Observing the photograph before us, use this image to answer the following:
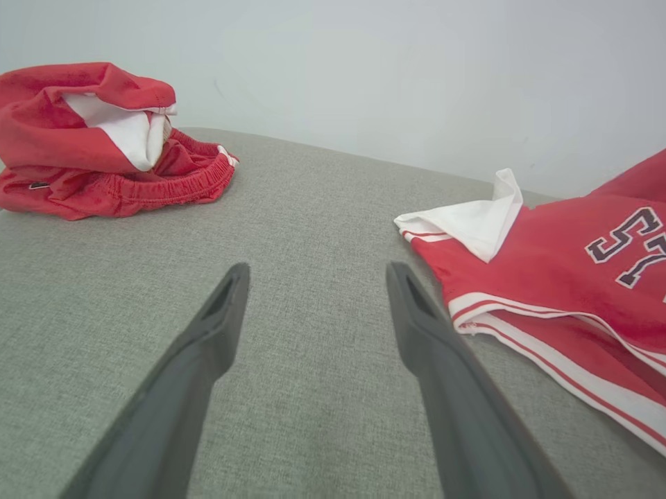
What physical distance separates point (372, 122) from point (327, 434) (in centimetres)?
56.4

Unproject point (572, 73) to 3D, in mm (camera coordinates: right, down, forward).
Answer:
(376, -276, 548)

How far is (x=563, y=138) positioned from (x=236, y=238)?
602 mm

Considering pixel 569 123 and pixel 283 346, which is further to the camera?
pixel 569 123

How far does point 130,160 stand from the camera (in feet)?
0.81

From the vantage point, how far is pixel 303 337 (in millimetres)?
207

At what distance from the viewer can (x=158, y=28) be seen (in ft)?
1.92

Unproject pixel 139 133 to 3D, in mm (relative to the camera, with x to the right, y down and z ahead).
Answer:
(-152, -91, 258)

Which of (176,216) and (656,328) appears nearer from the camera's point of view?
(656,328)

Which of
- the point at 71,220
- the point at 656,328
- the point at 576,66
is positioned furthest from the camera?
the point at 576,66

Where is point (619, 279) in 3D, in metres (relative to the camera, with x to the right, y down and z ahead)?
(0.207, 0.022, 0.249)

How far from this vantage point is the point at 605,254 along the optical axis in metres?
0.27

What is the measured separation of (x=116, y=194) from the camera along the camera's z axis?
0.26 metres

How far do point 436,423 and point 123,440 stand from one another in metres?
0.06

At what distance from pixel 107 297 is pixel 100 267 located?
32mm

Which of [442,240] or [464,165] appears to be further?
[464,165]

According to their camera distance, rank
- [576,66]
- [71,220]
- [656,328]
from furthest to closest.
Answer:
[576,66], [71,220], [656,328]

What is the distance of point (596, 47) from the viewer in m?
0.53

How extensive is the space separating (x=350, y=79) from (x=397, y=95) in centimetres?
8.4

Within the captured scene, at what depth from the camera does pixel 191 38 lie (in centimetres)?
58.8

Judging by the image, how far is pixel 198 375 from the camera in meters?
0.07

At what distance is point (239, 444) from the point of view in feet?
0.52

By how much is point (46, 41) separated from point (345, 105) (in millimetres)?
595
